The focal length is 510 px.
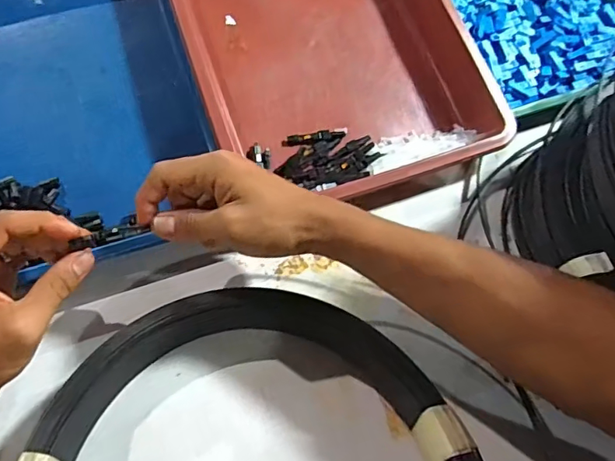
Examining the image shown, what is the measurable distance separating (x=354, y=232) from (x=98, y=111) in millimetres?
283

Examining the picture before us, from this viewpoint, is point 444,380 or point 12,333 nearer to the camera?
point 12,333

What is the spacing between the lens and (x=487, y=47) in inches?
21.30

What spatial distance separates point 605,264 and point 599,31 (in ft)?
1.095

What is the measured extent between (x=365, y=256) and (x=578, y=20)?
16.73 inches

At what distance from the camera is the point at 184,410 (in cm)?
35.9

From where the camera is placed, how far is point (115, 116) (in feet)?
1.488

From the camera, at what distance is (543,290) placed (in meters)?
0.290

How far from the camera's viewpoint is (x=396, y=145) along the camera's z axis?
49.6 cm

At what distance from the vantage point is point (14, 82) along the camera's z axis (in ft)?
1.447

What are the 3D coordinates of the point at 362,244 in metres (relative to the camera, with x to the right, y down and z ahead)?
(0.033, 0.007, 0.326)

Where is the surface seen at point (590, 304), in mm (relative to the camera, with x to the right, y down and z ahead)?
(141, 35, 282)

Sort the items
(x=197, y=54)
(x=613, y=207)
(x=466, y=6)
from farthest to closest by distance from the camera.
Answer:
(x=466, y=6) → (x=197, y=54) → (x=613, y=207)

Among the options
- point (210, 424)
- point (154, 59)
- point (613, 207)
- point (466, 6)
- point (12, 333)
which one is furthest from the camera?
point (466, 6)

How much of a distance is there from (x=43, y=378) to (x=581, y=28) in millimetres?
616

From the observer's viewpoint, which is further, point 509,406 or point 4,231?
point 509,406

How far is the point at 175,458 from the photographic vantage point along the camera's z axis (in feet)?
1.113

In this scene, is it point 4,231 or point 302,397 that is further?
point 302,397

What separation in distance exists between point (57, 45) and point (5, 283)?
0.253 meters

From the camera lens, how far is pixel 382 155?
1.586ft

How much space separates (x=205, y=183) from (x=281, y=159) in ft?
0.509

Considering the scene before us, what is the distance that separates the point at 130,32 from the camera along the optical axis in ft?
1.547

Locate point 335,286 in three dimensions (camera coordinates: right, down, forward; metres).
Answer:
(0.020, 0.043, 0.420)
